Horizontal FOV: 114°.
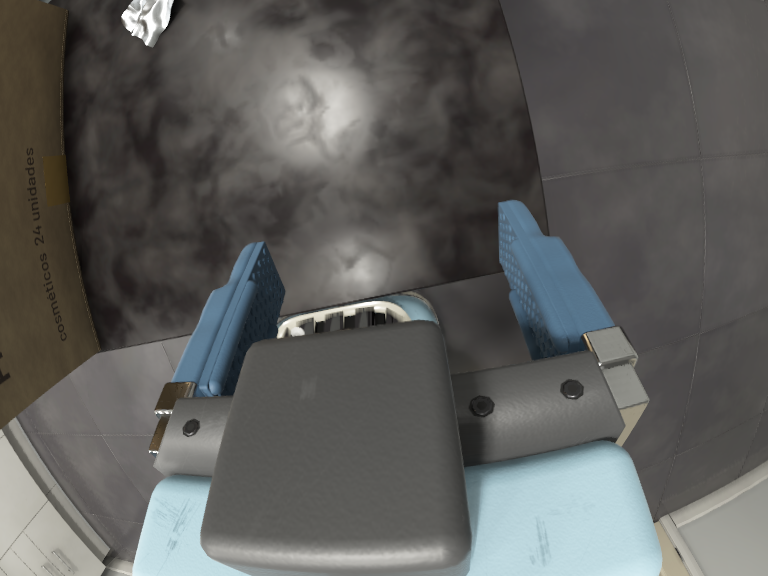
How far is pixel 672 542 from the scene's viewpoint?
1.192 meters

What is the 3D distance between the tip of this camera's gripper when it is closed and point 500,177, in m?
0.158

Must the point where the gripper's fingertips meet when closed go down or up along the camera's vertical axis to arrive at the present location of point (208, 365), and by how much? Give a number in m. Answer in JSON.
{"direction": "down", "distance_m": 0.039}

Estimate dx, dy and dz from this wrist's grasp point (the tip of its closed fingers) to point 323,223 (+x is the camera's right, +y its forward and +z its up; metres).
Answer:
(-0.046, 0.130, 0.033)

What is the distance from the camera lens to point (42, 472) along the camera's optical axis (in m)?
1.399

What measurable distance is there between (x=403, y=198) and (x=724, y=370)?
160.2 centimetres

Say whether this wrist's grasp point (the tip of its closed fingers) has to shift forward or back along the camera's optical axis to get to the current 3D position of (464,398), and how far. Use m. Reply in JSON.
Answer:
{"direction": "back", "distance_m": 0.089}

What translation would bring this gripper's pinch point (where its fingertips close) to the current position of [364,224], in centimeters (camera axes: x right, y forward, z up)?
(-1.5, 12.9, 3.2)

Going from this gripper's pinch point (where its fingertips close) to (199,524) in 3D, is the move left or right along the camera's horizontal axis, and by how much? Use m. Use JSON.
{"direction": "left", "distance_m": 0.033}

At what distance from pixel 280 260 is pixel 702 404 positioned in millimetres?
1669

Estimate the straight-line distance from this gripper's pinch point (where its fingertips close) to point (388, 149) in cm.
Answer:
14.0

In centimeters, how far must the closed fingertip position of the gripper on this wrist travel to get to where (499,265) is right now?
16.2

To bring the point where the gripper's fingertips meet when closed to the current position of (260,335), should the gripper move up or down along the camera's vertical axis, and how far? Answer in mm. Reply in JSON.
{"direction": "down", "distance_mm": 34}

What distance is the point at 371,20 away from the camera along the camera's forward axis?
0.238 m

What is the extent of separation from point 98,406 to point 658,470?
7.809 feet

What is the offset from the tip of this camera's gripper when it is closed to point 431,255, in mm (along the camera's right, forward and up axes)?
(36, 134, 9)

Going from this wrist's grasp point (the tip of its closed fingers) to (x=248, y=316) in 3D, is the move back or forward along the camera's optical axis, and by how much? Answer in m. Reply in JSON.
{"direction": "back", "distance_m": 0.030}

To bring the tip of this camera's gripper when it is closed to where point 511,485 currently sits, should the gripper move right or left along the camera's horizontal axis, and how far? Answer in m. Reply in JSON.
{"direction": "right", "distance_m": 0.020}

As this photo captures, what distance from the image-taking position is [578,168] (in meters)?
0.903

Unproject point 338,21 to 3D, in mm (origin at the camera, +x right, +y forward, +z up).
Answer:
(-34, 238, 199)
